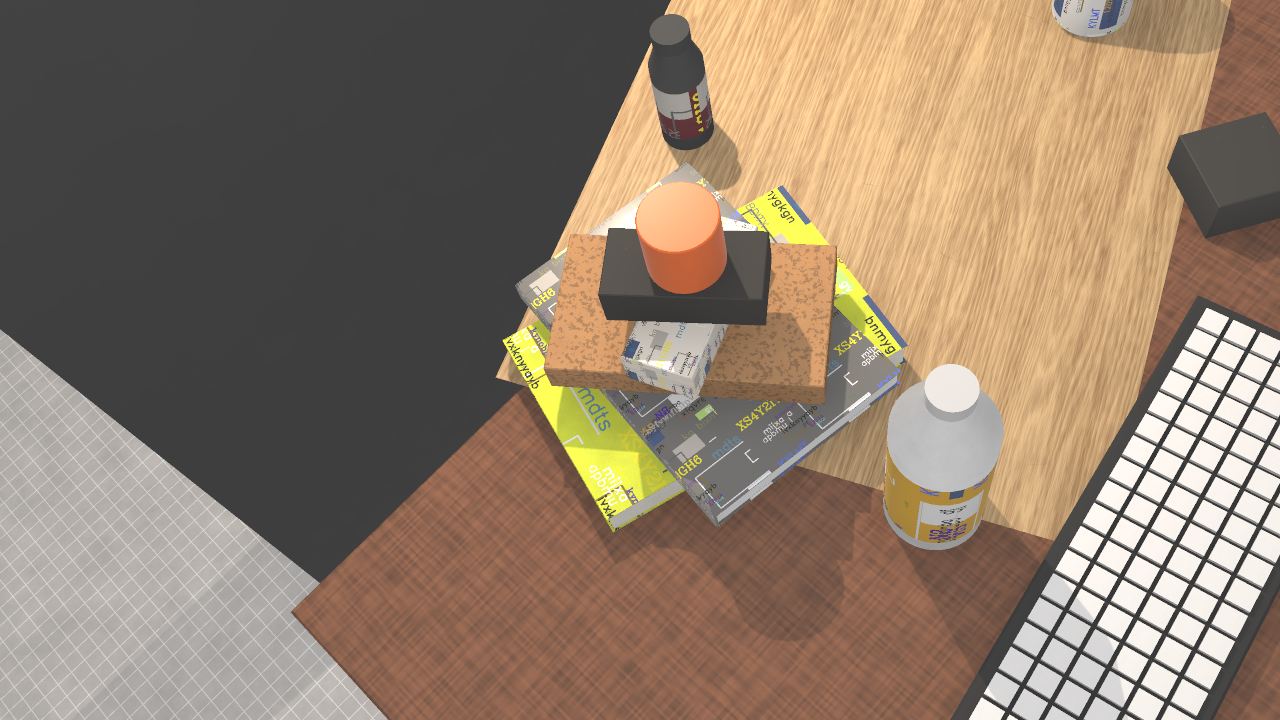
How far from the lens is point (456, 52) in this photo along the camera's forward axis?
3.746 feet

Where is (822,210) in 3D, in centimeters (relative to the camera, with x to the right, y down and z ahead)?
(14.3, -11.7, 98.0)

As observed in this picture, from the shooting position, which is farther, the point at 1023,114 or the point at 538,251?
the point at 538,251

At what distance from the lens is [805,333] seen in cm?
84.9

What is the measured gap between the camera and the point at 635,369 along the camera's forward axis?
83.5cm

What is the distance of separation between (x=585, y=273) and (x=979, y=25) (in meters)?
0.412

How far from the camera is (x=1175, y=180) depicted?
3.090ft

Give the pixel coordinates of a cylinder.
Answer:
[681,237]

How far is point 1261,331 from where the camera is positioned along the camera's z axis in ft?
2.841

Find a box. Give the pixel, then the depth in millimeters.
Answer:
(1229, 174), 894 millimeters

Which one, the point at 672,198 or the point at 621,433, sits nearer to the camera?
the point at 672,198

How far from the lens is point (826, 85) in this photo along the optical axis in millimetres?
1035

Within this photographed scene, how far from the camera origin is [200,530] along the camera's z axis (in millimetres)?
1802

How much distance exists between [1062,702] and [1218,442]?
8.21 inches

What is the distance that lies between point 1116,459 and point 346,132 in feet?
2.254

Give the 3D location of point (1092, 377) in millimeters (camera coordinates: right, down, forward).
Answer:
(320, 12, 884)

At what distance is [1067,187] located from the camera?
95.7cm

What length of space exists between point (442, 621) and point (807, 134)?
18.84 inches

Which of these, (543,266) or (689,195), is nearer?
(689,195)
